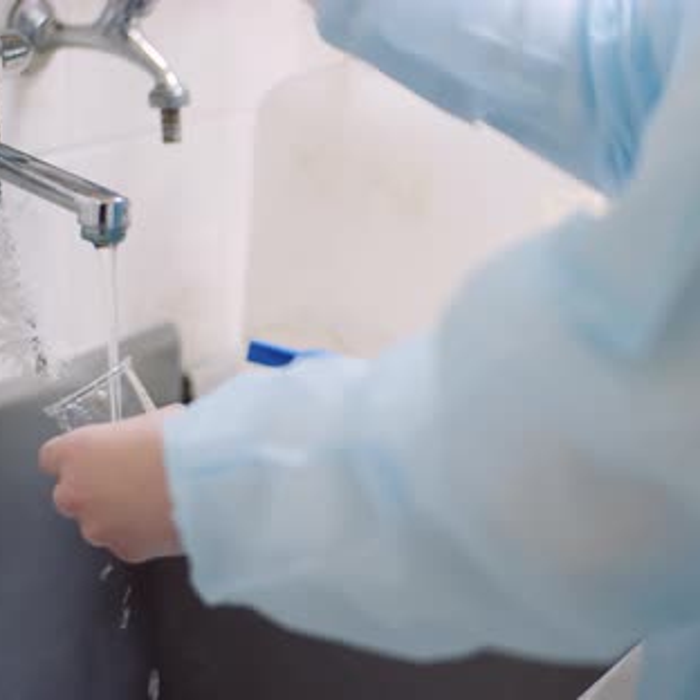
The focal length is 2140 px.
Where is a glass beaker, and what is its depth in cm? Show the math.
Location: (99, 400)
Endpoints: (52, 418), (144, 387)
Size in the image = √((144 − 52)² + (418 − 387)²) = 97 px
True size ≈ 6.4 cm
Distance from the camera = focal length × true size ÷ size in the image = 2140 × 6.4 ÷ 97 = 141.2 cm
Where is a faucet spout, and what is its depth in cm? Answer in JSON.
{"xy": [25, 171], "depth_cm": 132.1}
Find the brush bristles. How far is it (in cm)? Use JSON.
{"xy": [10, 301], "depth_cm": 144.7}
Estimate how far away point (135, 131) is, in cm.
152.3
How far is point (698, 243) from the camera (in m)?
0.954
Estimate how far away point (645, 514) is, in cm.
96.7
